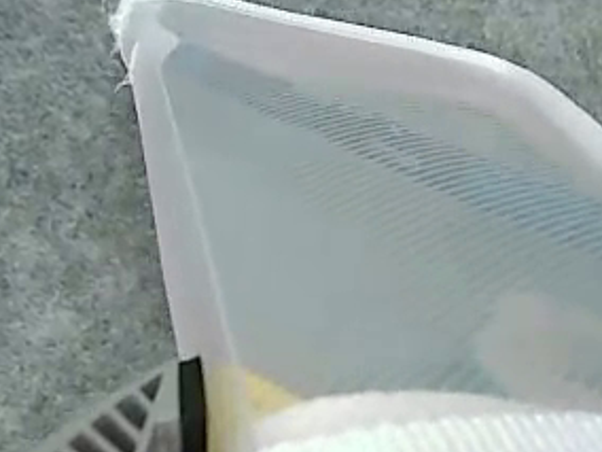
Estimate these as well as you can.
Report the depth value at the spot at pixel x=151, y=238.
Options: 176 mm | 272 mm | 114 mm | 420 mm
272 mm
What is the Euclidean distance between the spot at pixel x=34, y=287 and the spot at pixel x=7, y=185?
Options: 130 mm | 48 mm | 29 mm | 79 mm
29 mm
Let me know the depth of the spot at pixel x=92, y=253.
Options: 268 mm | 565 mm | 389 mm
268 mm
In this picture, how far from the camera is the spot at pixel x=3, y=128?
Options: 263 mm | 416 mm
263 mm
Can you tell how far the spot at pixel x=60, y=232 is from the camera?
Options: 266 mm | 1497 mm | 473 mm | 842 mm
266 mm
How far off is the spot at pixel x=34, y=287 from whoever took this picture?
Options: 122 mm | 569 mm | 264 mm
264 mm
